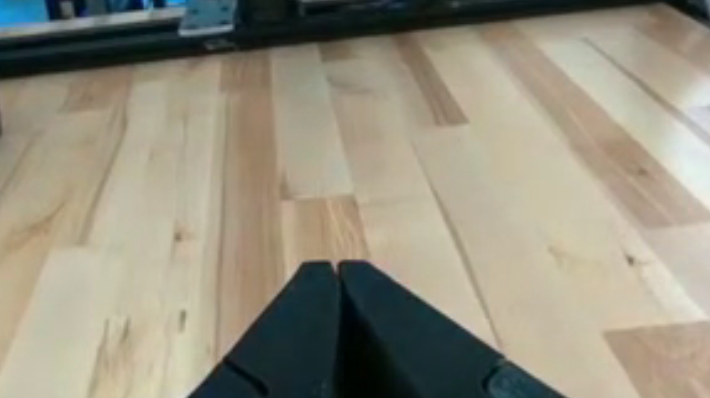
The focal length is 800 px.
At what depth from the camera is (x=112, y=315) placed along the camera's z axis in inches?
14.95

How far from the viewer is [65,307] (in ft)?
1.271

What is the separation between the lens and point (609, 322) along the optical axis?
35.9 centimetres

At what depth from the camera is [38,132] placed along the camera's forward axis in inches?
23.13

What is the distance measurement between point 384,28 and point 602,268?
0.401m

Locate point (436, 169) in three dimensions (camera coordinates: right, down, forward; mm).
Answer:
(47, -18, 494)

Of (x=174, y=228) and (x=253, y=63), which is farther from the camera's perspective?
(x=253, y=63)

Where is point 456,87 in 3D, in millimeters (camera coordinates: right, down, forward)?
(73, -83, 605)

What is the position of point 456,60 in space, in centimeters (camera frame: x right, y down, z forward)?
(8.0, -11.3, 65.9)

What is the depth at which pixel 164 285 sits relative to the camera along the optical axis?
1.309ft

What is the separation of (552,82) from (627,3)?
0.205 metres

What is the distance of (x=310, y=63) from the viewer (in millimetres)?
679

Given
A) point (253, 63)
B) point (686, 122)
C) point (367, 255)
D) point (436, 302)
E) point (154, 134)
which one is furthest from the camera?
point (253, 63)

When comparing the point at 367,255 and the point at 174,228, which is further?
the point at 174,228

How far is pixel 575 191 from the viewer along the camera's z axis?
46.0 cm

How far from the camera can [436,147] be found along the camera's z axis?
1.713 feet

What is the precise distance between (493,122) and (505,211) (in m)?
0.118

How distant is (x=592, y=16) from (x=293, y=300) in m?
0.696

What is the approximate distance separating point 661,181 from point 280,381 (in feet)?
1.407

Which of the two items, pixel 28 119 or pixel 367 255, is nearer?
pixel 367 255

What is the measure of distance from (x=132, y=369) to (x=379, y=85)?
341mm

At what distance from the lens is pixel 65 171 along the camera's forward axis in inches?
20.57

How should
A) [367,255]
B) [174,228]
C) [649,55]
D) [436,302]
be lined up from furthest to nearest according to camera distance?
[649,55]
[174,228]
[367,255]
[436,302]
